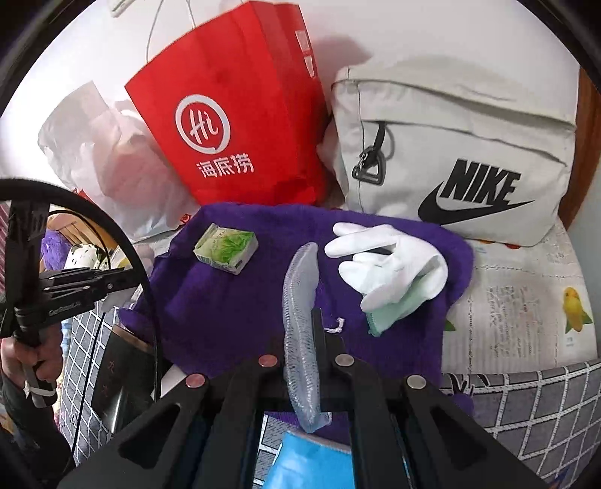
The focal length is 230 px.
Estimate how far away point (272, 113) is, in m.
0.20
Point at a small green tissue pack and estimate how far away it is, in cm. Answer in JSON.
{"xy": [227, 250], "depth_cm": 26.6}
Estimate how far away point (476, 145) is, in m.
0.15
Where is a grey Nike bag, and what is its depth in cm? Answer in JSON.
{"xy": [470, 151], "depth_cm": 15.9}
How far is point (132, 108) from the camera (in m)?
0.31
